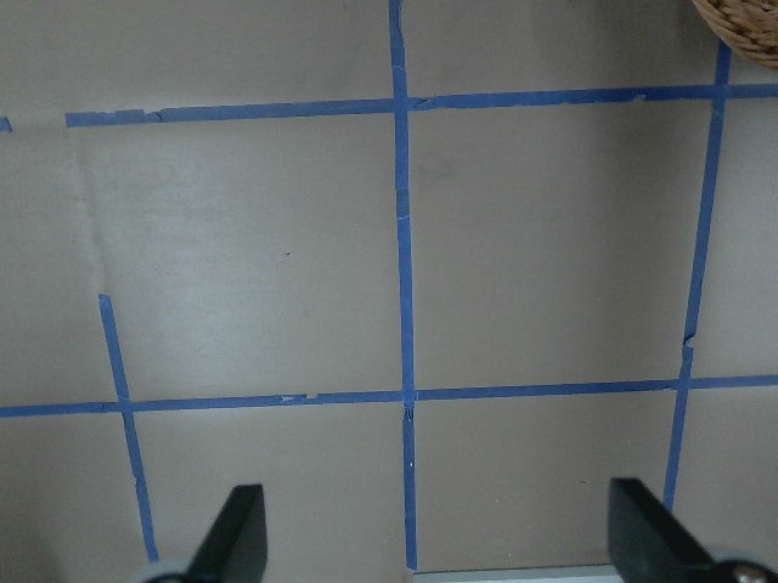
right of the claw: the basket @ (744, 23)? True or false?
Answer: True
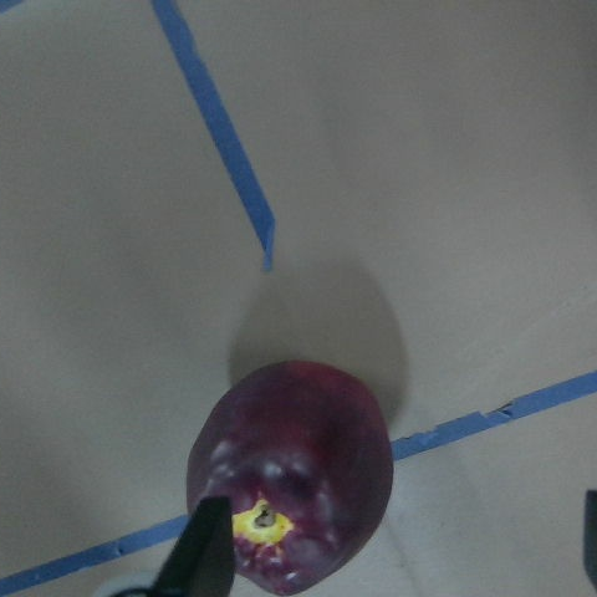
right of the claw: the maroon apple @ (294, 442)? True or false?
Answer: False
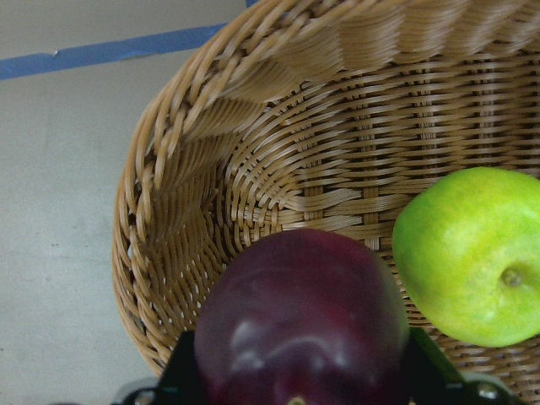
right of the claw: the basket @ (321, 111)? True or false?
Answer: True
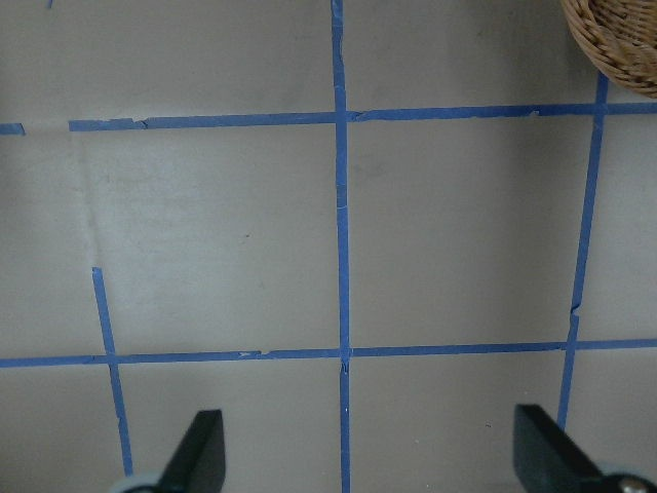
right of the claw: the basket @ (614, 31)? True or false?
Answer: True
